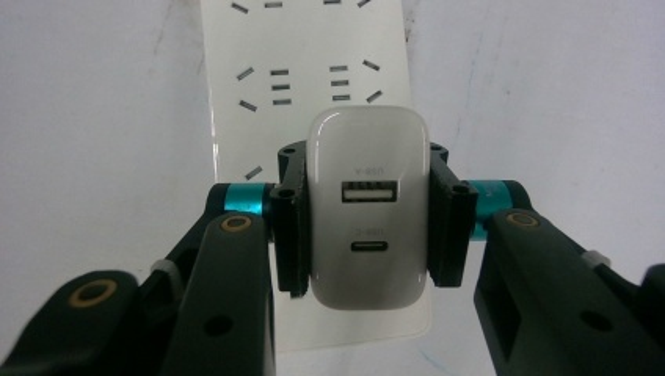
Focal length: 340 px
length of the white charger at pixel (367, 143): 6 cm
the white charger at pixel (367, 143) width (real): 3 cm
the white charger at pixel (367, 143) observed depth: 9 cm
